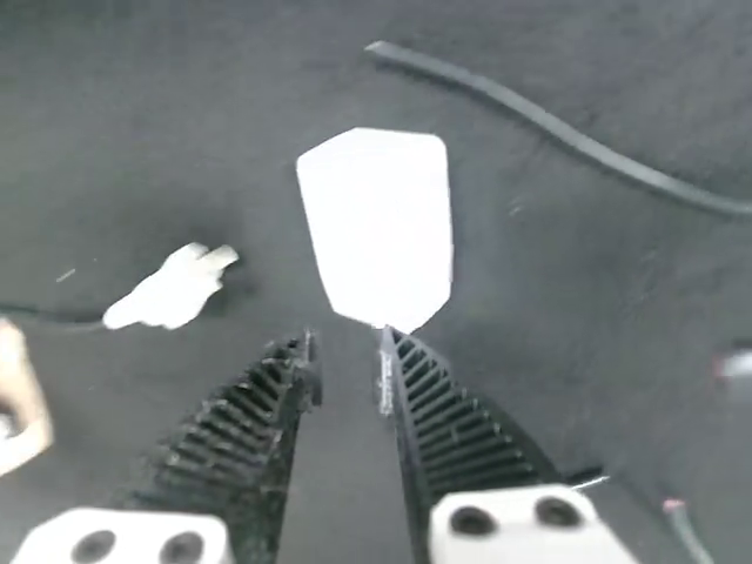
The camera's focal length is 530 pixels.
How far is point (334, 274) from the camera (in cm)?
16.8
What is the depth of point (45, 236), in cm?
18.0
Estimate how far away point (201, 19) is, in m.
0.14
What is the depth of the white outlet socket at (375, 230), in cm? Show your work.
Physical size: about 4.2 cm
Edge pixels: (311, 235), (450, 225)
Apparent size = sqrt((450 - 311)^2 + (235 - 225)^2) = 139 px
Distance = focal length * physical size / apparent size = 530 * 4.2 / 139 = 16.0 cm
